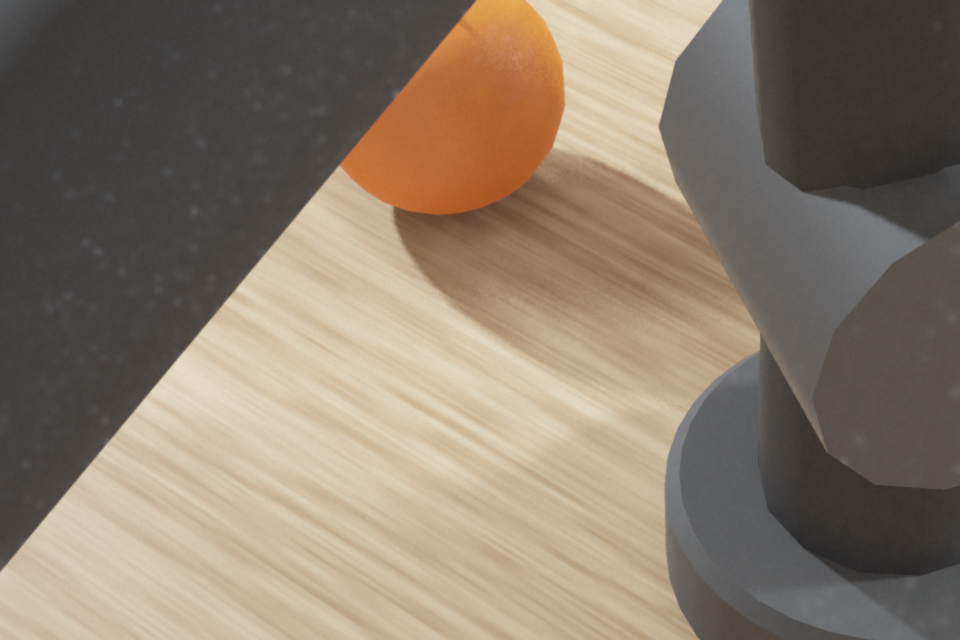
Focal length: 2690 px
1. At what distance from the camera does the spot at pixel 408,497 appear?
Around 0.770 m.
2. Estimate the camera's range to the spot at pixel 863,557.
Around 0.691 m.
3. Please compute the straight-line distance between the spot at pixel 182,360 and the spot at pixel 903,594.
Around 0.242 m.
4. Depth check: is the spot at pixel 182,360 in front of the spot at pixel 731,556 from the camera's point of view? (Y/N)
N.
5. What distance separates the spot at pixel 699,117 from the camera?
Around 0.653 m.
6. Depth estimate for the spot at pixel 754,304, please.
Around 0.638 m.
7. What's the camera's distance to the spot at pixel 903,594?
Around 0.690 m.
